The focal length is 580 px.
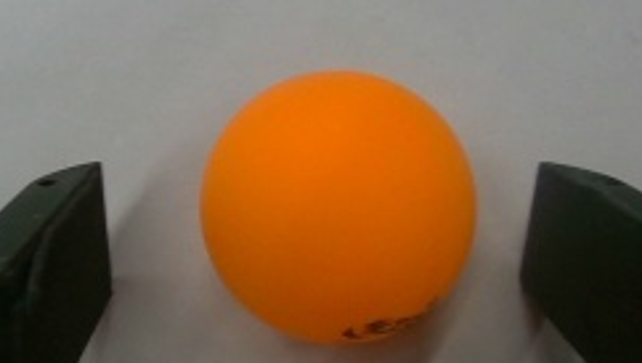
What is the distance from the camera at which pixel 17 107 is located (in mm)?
113

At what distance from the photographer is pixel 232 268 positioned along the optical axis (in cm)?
7.9

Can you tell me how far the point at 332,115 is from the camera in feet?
0.248

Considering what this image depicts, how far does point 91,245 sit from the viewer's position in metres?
0.081

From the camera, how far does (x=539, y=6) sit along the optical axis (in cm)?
13.4

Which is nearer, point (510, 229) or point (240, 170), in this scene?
point (240, 170)

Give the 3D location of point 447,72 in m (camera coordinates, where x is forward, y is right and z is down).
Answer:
(0.124, 0.026, -0.023)

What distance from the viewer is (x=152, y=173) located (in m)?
0.110

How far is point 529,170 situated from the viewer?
117mm

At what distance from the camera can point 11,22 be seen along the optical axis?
0.399 feet

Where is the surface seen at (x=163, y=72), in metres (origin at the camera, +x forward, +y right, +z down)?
(0.119, -0.033, -0.023)

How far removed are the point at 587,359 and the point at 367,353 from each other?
3.4 cm

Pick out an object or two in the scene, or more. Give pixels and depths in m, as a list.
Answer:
- orange ball (338, 202): 0.072 m

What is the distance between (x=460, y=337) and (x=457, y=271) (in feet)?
0.091

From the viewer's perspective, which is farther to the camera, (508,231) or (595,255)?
(508,231)

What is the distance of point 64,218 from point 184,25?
66 mm

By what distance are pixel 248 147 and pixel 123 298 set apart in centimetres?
4.3
